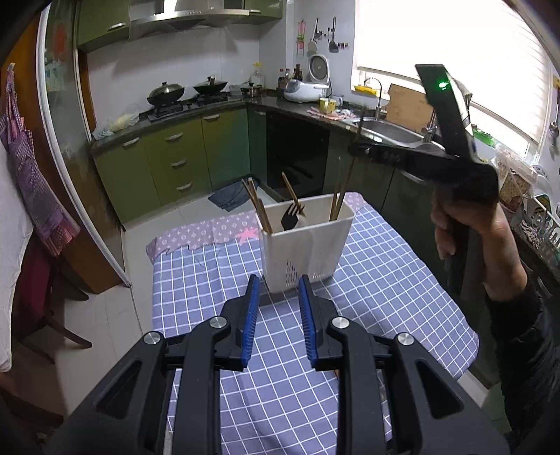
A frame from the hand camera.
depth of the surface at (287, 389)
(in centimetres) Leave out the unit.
25.9
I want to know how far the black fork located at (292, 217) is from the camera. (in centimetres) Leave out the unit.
34.4
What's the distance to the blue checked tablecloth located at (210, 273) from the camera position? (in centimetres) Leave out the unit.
41.8
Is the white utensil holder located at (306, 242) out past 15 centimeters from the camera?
yes
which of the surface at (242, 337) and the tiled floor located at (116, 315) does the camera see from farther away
tiled floor located at (116, 315)
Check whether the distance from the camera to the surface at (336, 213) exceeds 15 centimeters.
yes
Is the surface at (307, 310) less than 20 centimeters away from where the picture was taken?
yes
